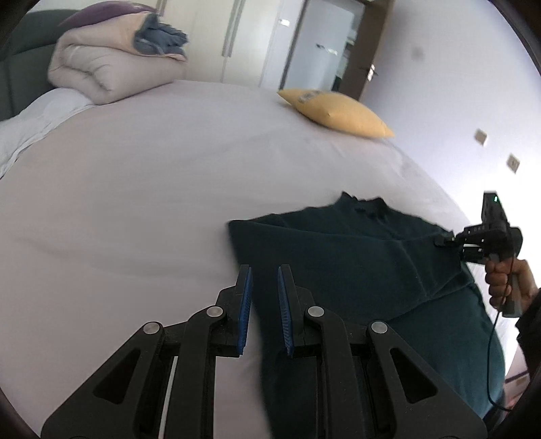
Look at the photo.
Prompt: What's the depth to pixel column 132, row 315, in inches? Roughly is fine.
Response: 6 in

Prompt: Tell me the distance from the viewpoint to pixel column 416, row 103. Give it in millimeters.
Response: 1565 mm

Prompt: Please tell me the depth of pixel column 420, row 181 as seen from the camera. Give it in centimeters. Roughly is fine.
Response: 65 cm

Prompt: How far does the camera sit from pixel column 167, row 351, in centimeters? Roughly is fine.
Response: 6 cm

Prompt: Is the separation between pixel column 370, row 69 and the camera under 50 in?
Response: no

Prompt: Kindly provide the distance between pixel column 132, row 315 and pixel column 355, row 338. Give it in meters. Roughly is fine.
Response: 0.17 m

